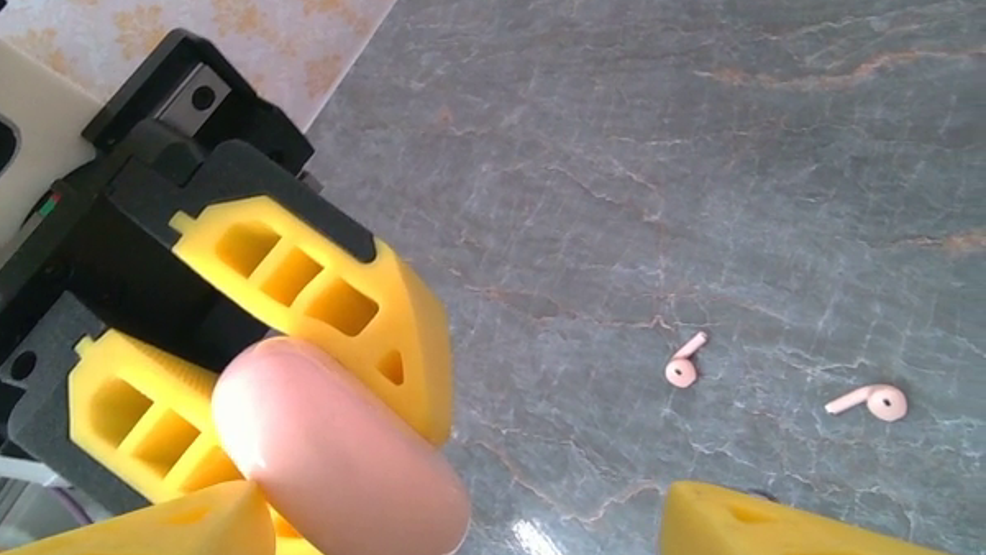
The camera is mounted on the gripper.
### From the jaws, how far left or right is the earbud near (885,401)? A rough figure will do.
Maybe 19 cm to the right.

### The earbud near (885,401) — how far ahead of the fingertips along the approach axis? A rough figure will do.
17 cm along the approach axis.

